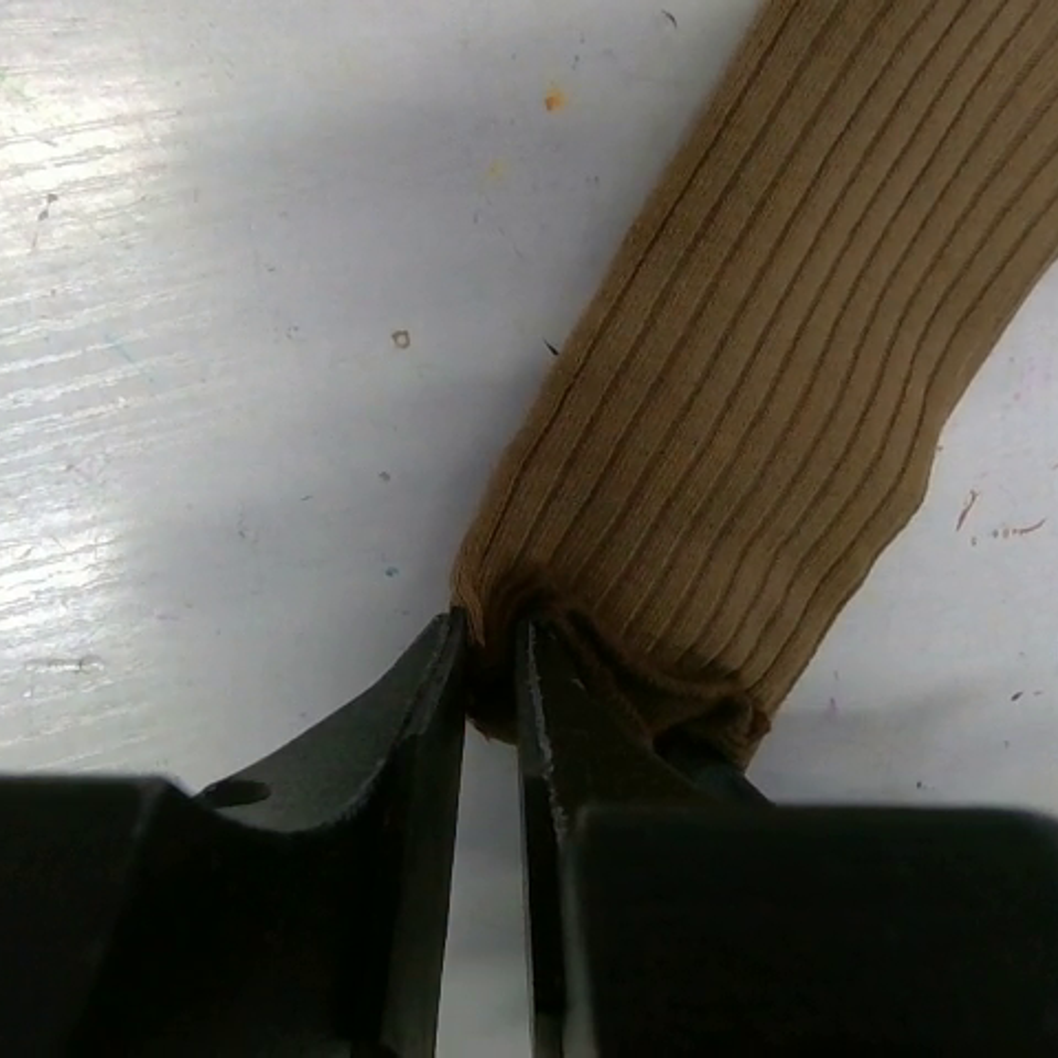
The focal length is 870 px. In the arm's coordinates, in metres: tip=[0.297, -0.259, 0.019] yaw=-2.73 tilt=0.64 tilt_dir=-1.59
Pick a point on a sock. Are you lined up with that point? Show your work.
Sock: at (889, 166)
Where the gripper would land if lowered vertically: (483, 623)
Error right in the image ≈ 0.073 m
Error up in the image ≈ 0.078 m
Image right, in the arm's axes = (cos(yaw), sin(yaw)) = (cos(-2.73), sin(-2.73)) = (-0.916, -0.400)
Image up, in the arm's axes = (-sin(yaw), cos(yaw)) = (0.400, -0.916)
Move = error right × image right + error up × image up = 0.073 × (-0.916, -0.400) + 0.078 × (0.400, -0.916) = (-0.036, -0.101) m
Goal = tip + move = (0.297, -0.259) + (-0.036, -0.101) = (0.261, -0.360) m
Distance to move = √((-0.036)² + (-0.101)²) = 0.107 m
Lined up (within 0.02 m)? 0.107 ≥ 0.02, so no
